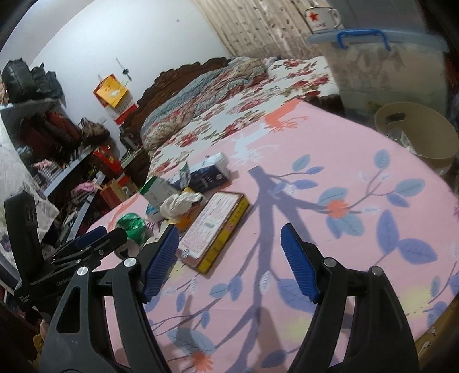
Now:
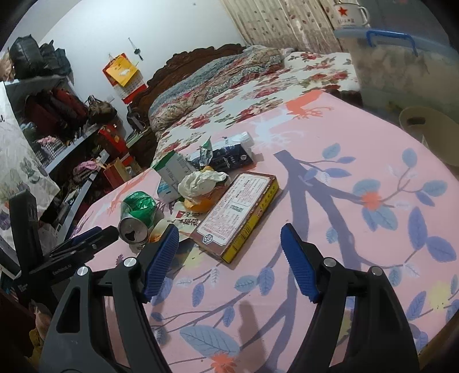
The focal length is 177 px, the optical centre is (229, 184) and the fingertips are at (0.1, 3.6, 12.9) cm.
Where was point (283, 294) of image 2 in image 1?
[249, 300]
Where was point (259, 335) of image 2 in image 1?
[230, 336]
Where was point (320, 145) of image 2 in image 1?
[291, 158]
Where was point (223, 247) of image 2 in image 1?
[197, 260]
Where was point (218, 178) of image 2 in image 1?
[194, 199]
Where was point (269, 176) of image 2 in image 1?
[238, 194]
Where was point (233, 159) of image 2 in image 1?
[210, 179]
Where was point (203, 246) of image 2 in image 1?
[183, 260]
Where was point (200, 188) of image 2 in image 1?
[178, 209]
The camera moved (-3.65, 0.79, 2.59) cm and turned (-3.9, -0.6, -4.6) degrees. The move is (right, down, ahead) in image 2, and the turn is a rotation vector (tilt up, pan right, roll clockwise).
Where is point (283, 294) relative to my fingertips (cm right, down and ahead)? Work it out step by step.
Match in image 1: (249, 300)
Lens distortion: too large to triangulate
Depth ≈ 13.7 cm
Right of the camera ≈ 5.0 cm
Down from the camera ≈ 10.3 cm
Offset = (right, down, depth) − fingertips = (5.0, 10.3, 13.7) − (0.1, 3.6, 12.9) = (4.9, 6.7, 0.8) cm
Is that point where the fingertips would close? no
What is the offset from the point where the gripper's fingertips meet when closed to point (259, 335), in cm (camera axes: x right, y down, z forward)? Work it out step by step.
Match in image 1: (230, 336)
Lens distortion: too large to triangulate
Depth ≈ 11.5 cm
Right of the camera ≈ 2.7 cm
Down from the camera ≈ 13.7 cm
Offset = (right, down, depth) − fingertips = (2.7, 13.7, 11.5) − (0.1, 3.6, 12.9) = (2.6, 10.1, -1.4) cm
Is that point where the fingertips would close? no
